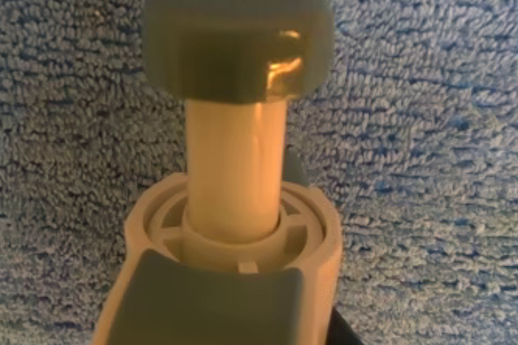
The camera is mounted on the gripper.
Input: Any idea how wide the white shaft near 234,131 is, in centimetres?
Output: 1.4 centimetres
